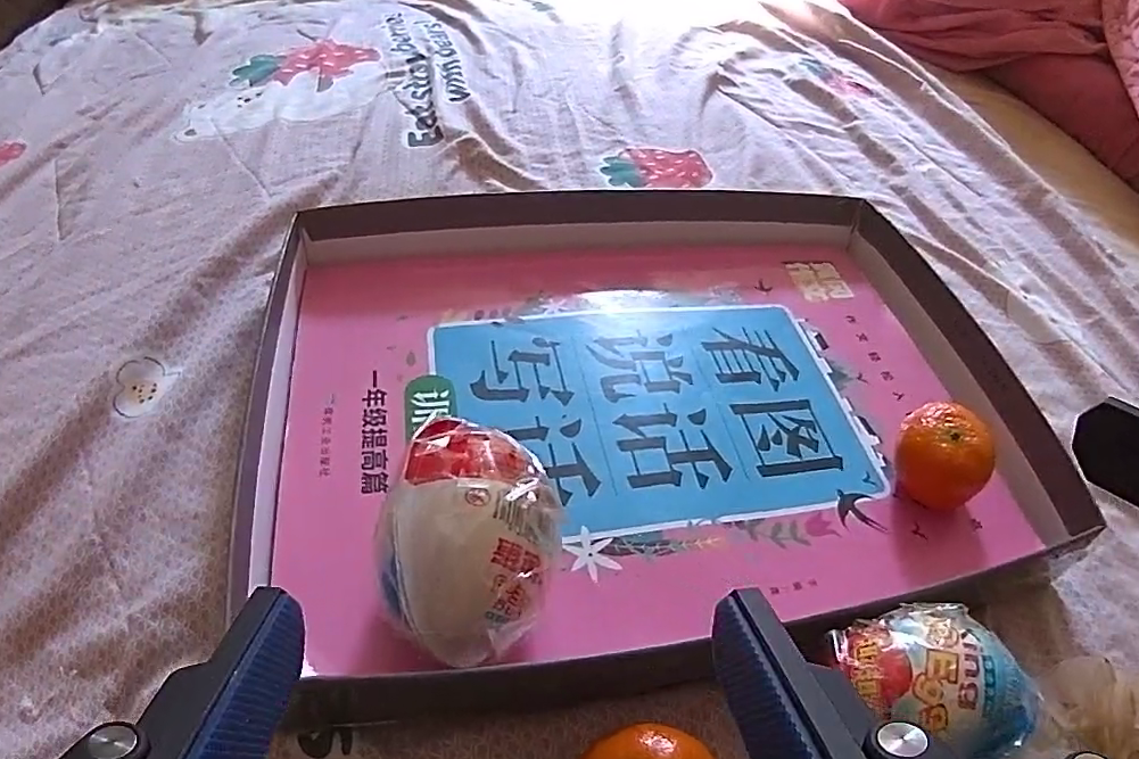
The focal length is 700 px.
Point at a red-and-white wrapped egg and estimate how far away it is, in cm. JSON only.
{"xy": [470, 557], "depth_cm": 17.2}
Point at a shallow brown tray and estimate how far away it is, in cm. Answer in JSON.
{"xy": [968, 340], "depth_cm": 27.2}
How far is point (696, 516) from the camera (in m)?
0.232
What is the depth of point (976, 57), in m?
0.615
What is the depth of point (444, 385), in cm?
27.4
